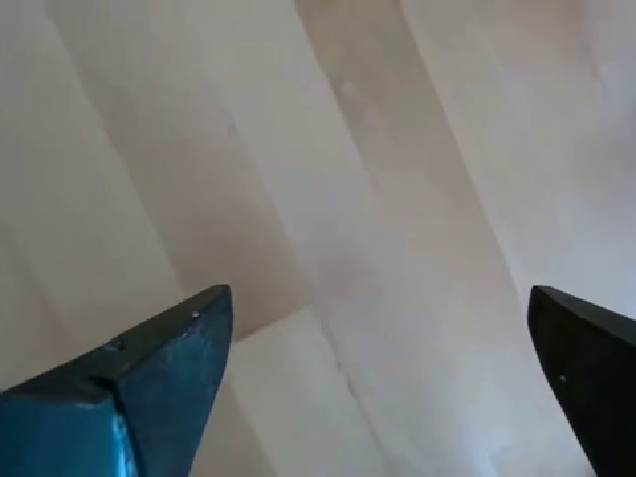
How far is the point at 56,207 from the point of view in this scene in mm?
171

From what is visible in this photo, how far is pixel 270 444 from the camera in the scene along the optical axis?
183mm

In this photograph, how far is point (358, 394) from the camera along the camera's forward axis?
19.0cm

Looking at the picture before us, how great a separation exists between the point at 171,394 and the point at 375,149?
0.145 m

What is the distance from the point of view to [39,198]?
17.0 cm

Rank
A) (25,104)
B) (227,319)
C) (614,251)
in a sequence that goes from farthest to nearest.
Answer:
1. (614,251)
2. (25,104)
3. (227,319)

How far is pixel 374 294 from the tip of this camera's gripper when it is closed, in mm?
85

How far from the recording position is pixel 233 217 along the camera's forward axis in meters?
0.183

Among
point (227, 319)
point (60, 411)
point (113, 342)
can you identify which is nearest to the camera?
point (60, 411)

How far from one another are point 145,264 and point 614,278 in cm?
22.7

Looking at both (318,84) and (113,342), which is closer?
(113,342)

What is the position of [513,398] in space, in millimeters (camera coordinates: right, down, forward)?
(95, 78, 203)

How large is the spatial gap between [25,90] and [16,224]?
0.170ft

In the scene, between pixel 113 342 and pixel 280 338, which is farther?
pixel 280 338

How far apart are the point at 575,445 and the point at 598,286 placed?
0.266ft

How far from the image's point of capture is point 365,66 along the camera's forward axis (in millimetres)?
194

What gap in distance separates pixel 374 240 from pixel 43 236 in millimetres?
133

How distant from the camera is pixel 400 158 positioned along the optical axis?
196 millimetres

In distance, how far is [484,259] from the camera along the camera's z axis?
20.2 cm

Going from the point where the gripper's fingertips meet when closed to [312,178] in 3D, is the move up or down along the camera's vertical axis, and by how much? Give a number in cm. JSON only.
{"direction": "up", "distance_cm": 4.5}

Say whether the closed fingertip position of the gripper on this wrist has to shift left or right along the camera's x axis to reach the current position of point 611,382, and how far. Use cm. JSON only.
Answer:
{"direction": "right", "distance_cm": 3.9}

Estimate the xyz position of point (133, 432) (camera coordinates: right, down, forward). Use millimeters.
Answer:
(-28, 30, 67)

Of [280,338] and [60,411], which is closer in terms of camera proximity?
[60,411]

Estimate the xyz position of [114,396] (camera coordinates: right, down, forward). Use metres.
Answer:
(-0.028, 0.022, 0.062)

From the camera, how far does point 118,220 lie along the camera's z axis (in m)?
0.175

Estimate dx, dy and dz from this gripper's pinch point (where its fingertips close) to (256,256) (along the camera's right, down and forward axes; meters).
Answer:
(-0.042, -0.011, 0.075)

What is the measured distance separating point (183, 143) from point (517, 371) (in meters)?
0.186
